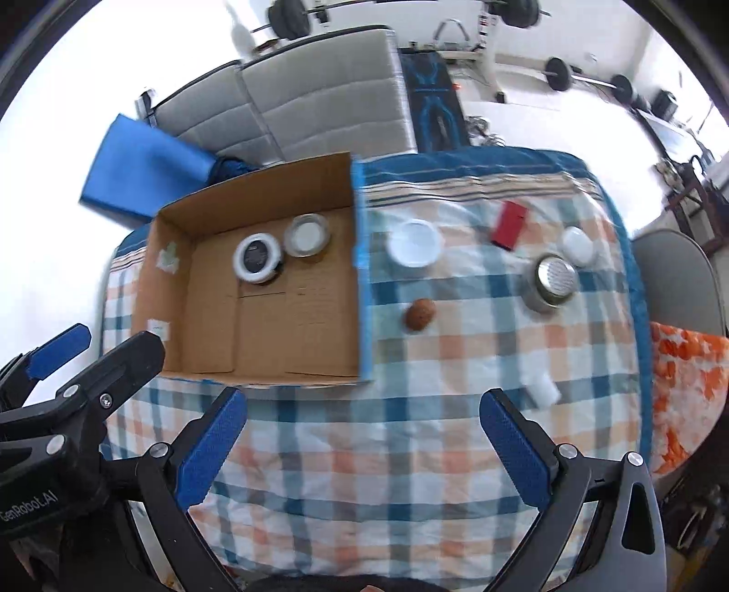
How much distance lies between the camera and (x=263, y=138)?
2.303 ft

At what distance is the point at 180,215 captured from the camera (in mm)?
343

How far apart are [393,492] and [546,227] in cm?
38.6

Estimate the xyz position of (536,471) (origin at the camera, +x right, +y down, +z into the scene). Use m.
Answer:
(0.053, 0.049, 0.063)

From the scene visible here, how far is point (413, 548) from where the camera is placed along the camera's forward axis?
25.7 centimetres

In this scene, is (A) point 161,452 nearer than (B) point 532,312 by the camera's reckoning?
Yes

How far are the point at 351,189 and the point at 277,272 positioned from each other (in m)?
0.147

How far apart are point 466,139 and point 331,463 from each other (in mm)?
1289

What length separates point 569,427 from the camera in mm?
250

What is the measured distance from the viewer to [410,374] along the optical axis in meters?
0.311

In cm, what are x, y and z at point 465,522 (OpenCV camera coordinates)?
(12.7, 25.9, 25.3)

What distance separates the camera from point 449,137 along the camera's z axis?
1.031 m

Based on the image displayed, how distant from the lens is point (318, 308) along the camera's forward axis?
0.346 meters

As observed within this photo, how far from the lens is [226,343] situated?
363mm

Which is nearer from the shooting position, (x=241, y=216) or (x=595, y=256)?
(x=595, y=256)

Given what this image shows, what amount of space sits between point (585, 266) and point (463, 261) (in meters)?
0.176
